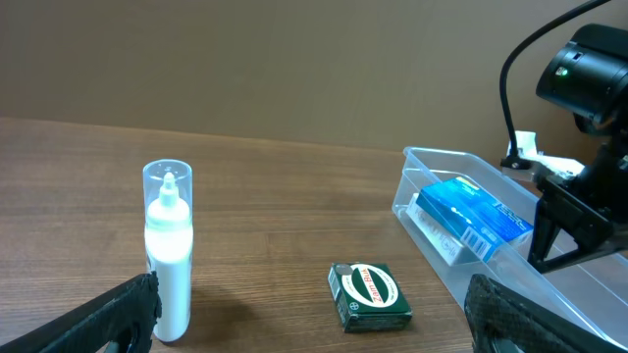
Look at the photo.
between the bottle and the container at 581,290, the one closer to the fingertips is the bottle.
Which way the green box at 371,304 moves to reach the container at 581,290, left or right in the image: right.
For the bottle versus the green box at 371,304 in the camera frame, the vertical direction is up.
